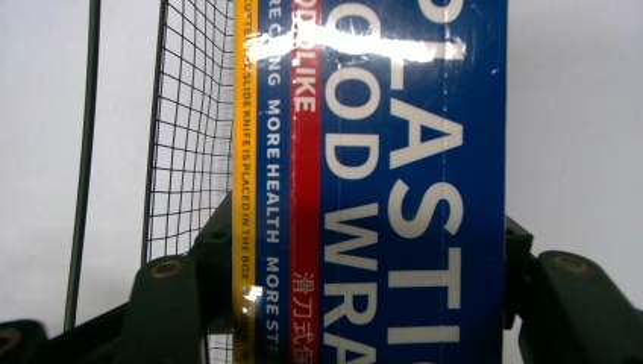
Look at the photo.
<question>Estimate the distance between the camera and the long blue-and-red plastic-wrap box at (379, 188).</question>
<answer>Approximately 2.5 in</answer>
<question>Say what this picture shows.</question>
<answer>A blue, red and yellow box of plastic food wrap is between the dark jaws of a gripper, with a black wire mesh structure behind it.</answer>
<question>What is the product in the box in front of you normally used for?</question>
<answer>It is normally used to cover or wrap food to keep it fresh.</answer>
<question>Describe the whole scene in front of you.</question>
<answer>A blue box with red and yellow stripes and large white lettering fills the middle of the view, between two black gripper fingers. Behind it on the left is a black wire mesh structure. The background is a plain, pale surface.</answer>
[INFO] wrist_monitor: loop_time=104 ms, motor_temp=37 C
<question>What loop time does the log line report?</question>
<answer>104 ms</answer>
